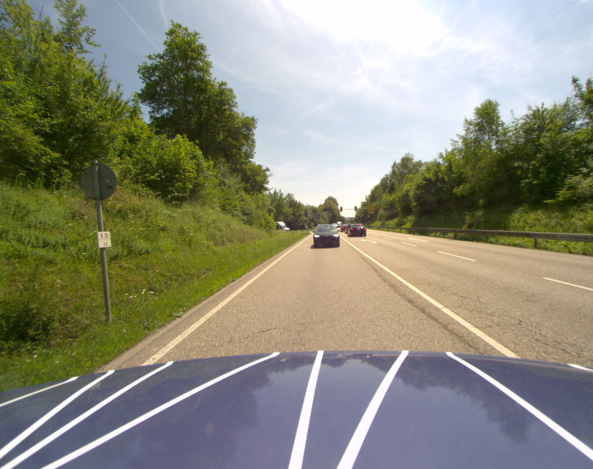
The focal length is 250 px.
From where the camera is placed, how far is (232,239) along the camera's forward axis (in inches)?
556

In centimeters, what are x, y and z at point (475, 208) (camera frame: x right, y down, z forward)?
(1745, -249, 2266)

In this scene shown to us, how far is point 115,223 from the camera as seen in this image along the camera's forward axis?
775cm

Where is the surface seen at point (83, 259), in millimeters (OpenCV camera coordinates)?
(-4396, 517, 5739)

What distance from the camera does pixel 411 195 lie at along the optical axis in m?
34.5

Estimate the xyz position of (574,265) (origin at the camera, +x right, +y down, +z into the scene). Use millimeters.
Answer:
(9202, 1034, 7421)

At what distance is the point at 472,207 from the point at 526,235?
41.7 feet

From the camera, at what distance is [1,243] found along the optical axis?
5.01 metres

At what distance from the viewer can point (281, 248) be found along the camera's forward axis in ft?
57.7

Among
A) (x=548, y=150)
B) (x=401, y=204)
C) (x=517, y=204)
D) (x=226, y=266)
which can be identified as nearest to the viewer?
(x=226, y=266)

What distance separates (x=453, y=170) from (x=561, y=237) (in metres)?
18.5

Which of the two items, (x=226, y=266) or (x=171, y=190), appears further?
(x=171, y=190)

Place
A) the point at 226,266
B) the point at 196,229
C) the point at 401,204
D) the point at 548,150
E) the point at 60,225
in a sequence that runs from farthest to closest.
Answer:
the point at 401,204, the point at 548,150, the point at 196,229, the point at 226,266, the point at 60,225

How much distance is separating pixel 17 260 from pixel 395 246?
52.0 feet

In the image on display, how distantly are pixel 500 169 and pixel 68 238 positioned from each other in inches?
966

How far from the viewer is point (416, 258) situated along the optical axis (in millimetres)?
10496

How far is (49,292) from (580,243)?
53.0ft

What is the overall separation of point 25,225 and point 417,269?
9.89 meters

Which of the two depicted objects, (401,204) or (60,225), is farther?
(401,204)

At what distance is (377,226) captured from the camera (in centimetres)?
5439

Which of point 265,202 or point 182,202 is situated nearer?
point 182,202

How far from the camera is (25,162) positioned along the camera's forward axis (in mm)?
6593

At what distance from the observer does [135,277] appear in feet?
20.7
